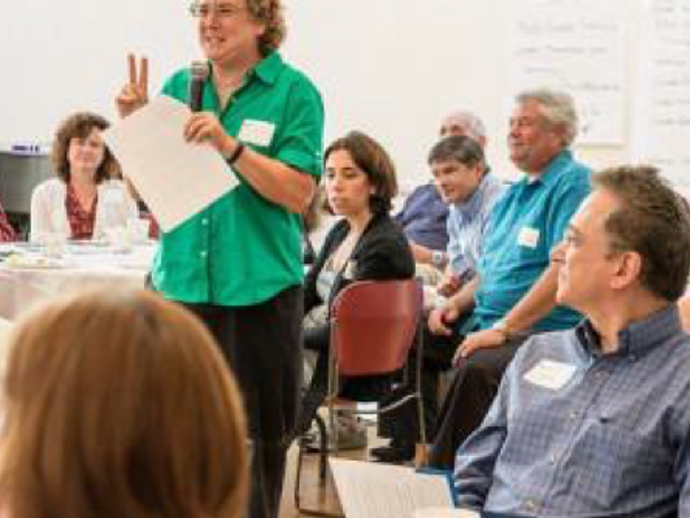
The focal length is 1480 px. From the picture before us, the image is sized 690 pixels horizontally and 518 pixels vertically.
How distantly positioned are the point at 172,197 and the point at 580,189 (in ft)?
5.68

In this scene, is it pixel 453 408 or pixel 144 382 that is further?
pixel 453 408

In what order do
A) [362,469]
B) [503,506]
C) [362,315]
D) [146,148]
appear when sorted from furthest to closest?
1. [362,315]
2. [146,148]
3. [503,506]
4. [362,469]

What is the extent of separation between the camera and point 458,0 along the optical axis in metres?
7.88

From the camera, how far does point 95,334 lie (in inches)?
42.3

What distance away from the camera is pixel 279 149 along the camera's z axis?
3.80 metres

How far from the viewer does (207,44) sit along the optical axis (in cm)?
379

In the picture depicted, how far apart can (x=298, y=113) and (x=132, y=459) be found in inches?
110

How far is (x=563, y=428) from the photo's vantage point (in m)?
2.60

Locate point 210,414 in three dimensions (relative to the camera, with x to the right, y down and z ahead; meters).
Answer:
(-0.10, 0.11, 1.08)

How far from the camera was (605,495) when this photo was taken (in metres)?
2.51

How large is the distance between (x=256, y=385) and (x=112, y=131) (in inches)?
29.4

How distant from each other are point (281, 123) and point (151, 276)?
59cm

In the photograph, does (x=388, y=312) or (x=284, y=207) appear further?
(x=388, y=312)

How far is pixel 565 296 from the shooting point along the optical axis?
2.71 meters

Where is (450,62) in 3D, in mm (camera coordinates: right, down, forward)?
(562, -1046, 7911)

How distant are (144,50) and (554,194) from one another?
4.15m

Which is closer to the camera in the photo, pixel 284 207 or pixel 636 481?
pixel 636 481

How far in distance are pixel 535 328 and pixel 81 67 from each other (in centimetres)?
457

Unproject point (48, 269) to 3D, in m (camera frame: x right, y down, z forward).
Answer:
(-1.08, 0.04, 5.36)

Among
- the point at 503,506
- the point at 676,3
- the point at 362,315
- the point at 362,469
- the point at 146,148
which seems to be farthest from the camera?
the point at 676,3

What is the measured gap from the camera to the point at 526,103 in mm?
5266

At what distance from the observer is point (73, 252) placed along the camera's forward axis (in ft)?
19.7
